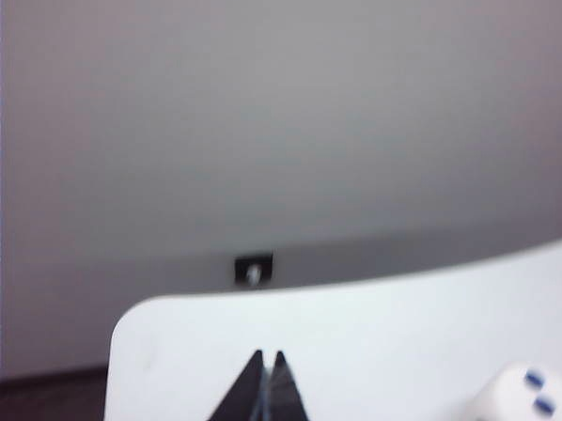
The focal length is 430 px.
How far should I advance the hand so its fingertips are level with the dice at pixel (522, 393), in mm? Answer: 169 millimeters
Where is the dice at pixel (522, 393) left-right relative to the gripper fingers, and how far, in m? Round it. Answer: 0.19 meters right
